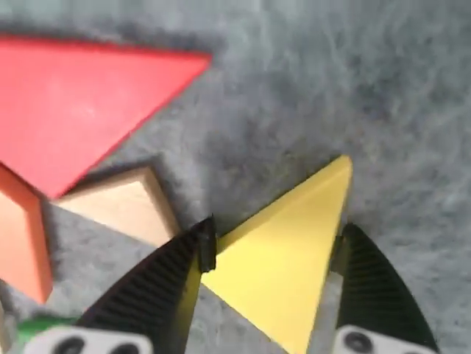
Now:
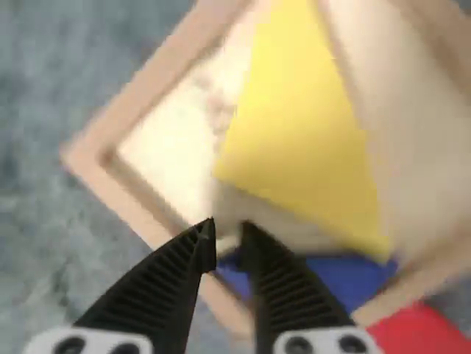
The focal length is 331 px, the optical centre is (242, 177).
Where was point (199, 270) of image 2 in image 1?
on the gripper
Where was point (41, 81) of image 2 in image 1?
out of view
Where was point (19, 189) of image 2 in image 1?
out of view
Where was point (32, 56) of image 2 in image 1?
out of view
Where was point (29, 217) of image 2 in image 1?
out of view
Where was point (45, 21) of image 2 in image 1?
out of view
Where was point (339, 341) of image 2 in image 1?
on the gripper
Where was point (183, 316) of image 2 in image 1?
on the gripper
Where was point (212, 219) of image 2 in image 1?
on the gripper
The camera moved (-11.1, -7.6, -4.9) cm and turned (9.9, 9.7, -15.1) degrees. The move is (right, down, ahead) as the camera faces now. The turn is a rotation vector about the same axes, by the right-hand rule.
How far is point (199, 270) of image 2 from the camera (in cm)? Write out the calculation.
In image 1: it moves with the camera, so can't triangulate
Estimated depth ≈ 11.0 cm
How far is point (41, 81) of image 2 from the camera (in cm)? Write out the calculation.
In image 1: out of view, so can't triangulate
Estimated depth ≈ 11.3 cm
